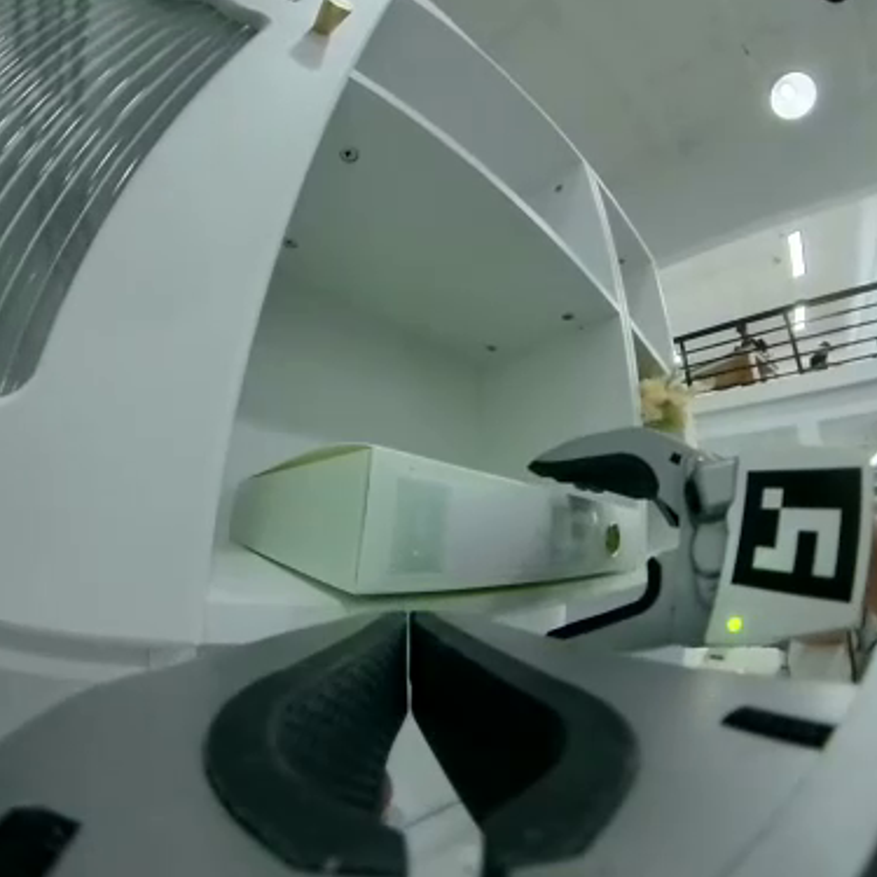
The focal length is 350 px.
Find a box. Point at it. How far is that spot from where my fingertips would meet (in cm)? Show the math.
Where the fingertips would meet: at (425, 595), depth ≈ 11.0 cm
Box: at (401, 520), depth ≈ 13.8 cm
Forward = object depth - fingertip depth = 13.8 - 11.0 = 2.8 cm
Right of the fingertips ≈ -0.8 cm
Down from the fingertips ≈ -1.8 cm
Straight-line distance = √(forward² + right² + down²) = √(2.8² + (-0.8)² + (-1.8)²) = 3.4 cm
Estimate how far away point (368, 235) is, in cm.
32.0
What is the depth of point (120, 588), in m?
0.07
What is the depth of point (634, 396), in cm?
36.1
